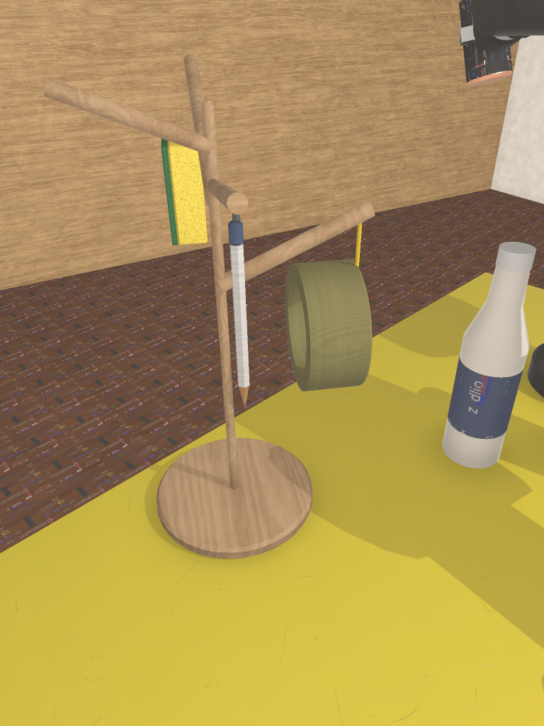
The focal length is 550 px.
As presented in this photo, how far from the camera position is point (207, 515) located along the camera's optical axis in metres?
0.510

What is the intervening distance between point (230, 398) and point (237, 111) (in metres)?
3.046

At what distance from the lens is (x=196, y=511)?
515 mm

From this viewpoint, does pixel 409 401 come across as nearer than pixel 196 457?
No

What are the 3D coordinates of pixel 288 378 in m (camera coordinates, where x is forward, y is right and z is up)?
(2.187, 0.066, -0.063)

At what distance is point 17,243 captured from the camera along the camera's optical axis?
288.3 centimetres

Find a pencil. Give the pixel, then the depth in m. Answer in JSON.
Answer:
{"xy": [239, 305], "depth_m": 0.276}

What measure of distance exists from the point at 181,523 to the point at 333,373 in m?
0.204

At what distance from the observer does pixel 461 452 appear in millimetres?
575

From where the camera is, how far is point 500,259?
48.1 centimetres

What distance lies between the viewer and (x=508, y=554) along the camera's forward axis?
0.486m

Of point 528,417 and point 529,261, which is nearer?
point 529,261

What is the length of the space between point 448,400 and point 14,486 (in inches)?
58.40

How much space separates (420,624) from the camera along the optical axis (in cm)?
43.1

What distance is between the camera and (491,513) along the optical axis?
0.525 meters

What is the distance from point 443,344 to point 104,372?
5.672 feet

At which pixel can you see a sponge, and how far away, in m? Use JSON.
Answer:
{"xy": [184, 194], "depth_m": 0.556}

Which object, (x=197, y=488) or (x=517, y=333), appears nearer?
(x=517, y=333)

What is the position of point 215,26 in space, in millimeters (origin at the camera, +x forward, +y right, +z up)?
(2877, -295, 1761)
